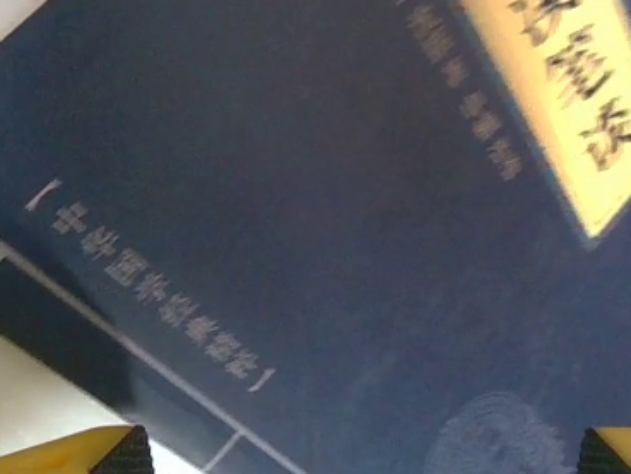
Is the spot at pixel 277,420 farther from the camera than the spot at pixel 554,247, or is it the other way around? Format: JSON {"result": "spot at pixel 554,247"}
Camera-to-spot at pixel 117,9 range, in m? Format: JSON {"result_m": 0.092}
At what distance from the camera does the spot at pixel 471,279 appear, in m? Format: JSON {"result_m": 0.134}
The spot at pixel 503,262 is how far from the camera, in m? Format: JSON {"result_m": 0.137}
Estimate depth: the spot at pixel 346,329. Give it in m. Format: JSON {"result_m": 0.122}
